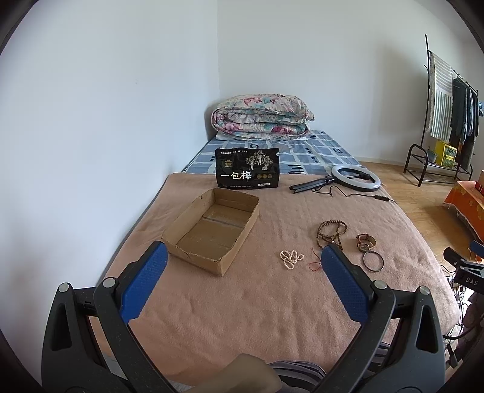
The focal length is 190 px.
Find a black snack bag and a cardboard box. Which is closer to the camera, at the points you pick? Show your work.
Black snack bag: at (241, 168), depth ~ 68.0 cm
Cardboard box: at (209, 234), depth ~ 49.9 cm
Depths: 49.9 < 68.0
Answer: cardboard box
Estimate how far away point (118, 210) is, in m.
0.467
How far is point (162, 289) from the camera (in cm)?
34.9
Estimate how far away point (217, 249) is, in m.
0.450
